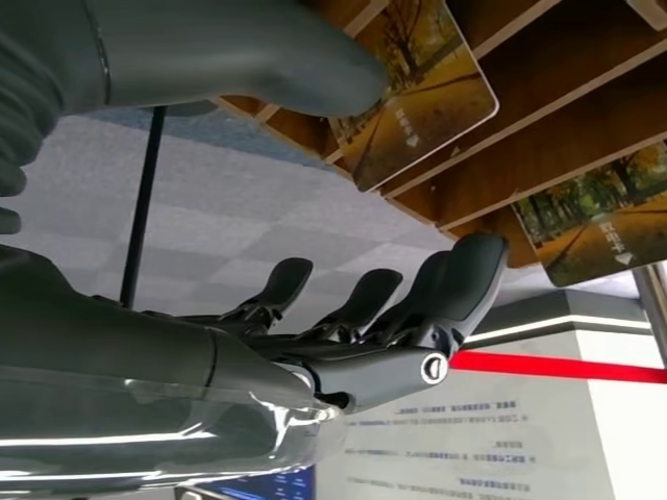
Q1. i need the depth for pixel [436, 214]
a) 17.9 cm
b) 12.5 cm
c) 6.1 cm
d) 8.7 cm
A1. a) 17.9 cm

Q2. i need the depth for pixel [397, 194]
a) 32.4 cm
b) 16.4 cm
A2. b) 16.4 cm

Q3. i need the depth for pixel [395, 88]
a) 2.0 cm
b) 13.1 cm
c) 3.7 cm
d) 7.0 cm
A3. b) 13.1 cm

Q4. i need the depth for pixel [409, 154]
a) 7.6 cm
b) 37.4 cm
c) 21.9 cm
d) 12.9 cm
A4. d) 12.9 cm

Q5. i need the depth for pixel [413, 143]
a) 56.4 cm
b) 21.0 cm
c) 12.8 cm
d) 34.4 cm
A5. c) 12.8 cm

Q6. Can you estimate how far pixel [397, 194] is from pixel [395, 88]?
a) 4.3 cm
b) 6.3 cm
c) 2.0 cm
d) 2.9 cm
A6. a) 4.3 cm

